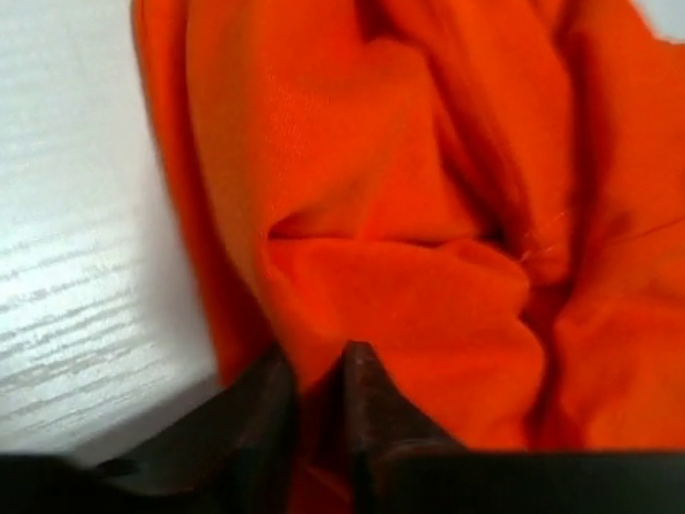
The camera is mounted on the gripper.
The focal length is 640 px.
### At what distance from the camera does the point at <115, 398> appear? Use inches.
It's about 5.2 in away.

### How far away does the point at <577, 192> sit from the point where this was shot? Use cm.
Roughly 17.9 cm.

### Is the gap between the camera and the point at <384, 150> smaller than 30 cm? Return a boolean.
True

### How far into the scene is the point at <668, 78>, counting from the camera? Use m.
Around 0.184 m.

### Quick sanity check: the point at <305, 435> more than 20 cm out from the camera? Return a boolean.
False

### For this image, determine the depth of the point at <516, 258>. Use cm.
That's 17.6 cm.

